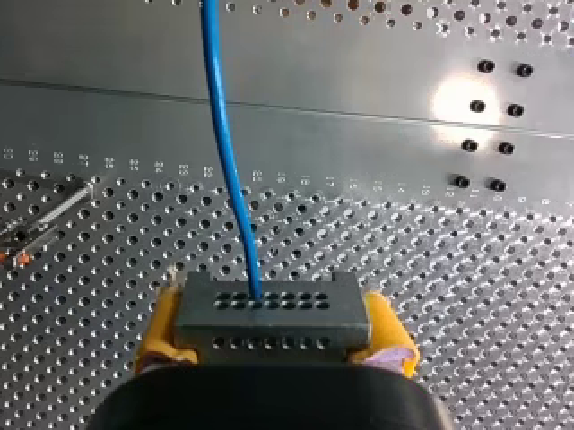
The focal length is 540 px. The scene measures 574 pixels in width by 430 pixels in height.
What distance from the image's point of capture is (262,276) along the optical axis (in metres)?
0.467

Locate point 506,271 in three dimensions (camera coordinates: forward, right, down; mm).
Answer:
(478, 191, 49)

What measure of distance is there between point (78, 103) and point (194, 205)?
0.394 ft

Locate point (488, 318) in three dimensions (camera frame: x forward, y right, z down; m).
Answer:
(0.487, 0.179, 0.092)

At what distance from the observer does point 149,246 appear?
1.488 feet

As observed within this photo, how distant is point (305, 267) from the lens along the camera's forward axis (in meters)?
0.468

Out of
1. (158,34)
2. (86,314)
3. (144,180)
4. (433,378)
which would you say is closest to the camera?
(158,34)

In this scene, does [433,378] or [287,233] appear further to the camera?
[433,378]

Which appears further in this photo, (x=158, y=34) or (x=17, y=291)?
(x=17, y=291)

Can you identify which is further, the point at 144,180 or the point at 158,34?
the point at 144,180

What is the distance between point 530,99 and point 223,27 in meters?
0.244

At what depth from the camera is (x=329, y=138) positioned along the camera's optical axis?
1.430ft

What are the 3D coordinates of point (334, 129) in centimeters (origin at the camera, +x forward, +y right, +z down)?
(43.4, 3.8, -6.8)

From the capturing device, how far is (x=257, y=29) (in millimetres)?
410

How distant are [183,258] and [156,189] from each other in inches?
2.54

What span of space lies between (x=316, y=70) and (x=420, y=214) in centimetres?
14.7

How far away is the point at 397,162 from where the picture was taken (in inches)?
17.48

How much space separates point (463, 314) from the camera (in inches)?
19.10

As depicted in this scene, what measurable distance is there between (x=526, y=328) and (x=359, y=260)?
0.166 m

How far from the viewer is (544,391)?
0.511 m

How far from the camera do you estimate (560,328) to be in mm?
494

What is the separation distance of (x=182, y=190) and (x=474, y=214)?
244 millimetres

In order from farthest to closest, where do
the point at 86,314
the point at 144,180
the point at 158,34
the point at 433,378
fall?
1. the point at 433,378
2. the point at 86,314
3. the point at 144,180
4. the point at 158,34
